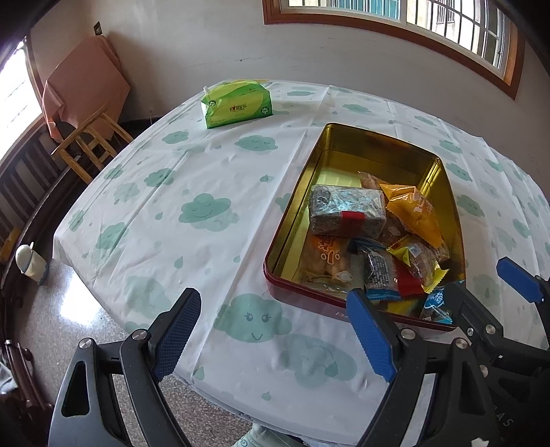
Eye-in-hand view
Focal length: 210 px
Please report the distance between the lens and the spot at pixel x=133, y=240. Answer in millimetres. Approx. 233 mm
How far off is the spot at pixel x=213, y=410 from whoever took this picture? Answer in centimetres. Approx. 57.1 cm
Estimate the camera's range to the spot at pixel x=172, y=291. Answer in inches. Approx. 7.6 in
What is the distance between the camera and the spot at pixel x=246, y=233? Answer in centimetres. Approx. 22.7 cm
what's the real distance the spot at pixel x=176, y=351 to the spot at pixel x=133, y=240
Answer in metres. Approx. 0.215 m
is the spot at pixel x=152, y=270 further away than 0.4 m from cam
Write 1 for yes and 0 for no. 0
